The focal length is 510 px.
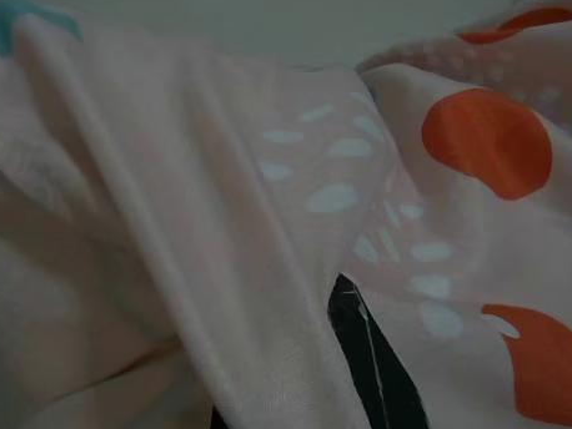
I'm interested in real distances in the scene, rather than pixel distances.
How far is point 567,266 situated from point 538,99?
62mm

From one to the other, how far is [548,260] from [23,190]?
128 mm

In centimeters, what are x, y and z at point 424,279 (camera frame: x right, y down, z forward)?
(3.4, 1.6, 12.9)

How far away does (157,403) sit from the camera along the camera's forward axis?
0.116 metres

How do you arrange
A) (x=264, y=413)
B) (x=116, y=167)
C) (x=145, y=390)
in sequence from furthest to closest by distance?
(x=145, y=390) > (x=116, y=167) > (x=264, y=413)

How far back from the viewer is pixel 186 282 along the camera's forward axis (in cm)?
7.2

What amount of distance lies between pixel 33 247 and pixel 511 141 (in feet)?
0.453

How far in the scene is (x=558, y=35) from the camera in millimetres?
168

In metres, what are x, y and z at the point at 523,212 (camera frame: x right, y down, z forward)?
(0.065, 0.000, 0.143)

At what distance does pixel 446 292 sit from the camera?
12.8 centimetres

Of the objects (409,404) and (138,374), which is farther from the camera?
(138,374)

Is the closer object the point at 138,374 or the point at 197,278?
the point at 197,278

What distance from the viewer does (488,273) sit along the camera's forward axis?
0.130 meters

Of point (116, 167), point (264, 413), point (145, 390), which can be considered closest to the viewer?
point (264, 413)

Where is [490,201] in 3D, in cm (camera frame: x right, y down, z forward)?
(5.6, -0.4, 14.3)

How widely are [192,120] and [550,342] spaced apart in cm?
9.9

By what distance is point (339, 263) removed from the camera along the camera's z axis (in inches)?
3.74

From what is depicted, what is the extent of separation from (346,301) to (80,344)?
0.272 feet

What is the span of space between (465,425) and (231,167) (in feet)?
0.210

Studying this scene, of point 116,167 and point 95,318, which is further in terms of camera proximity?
point 95,318

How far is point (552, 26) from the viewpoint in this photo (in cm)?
17.0

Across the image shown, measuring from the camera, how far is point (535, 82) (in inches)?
6.62

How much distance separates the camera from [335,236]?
0.101m
